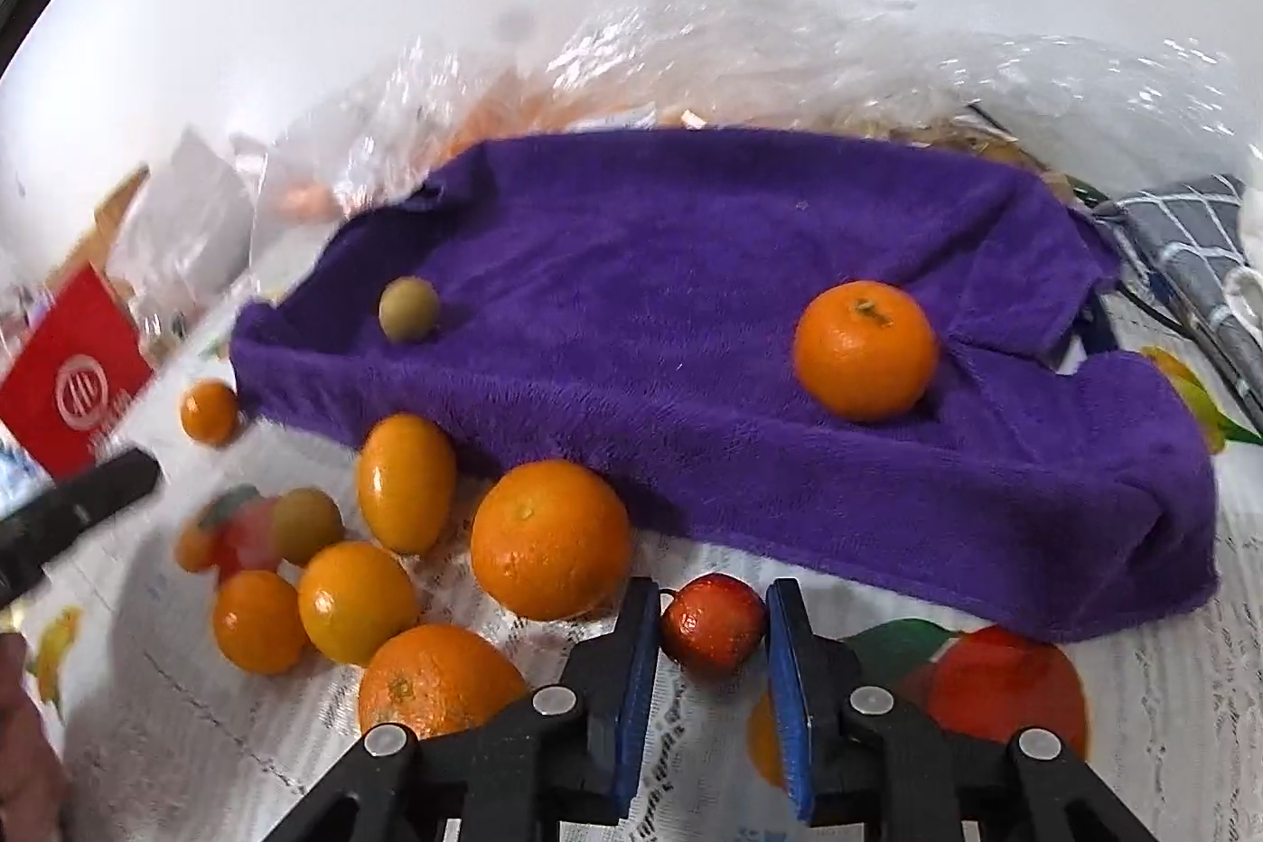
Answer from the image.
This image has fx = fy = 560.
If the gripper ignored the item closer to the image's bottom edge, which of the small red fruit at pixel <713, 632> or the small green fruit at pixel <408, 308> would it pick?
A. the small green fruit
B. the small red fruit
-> A.
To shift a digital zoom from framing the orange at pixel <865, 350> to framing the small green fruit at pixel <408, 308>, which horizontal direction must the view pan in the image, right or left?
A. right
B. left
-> B.
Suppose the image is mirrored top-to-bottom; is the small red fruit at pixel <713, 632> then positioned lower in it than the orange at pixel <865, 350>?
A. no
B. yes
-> A.
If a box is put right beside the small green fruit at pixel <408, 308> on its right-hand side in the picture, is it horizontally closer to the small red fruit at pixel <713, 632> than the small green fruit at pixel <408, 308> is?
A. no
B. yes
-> B.
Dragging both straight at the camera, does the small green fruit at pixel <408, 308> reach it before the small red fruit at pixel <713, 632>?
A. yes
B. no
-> B.
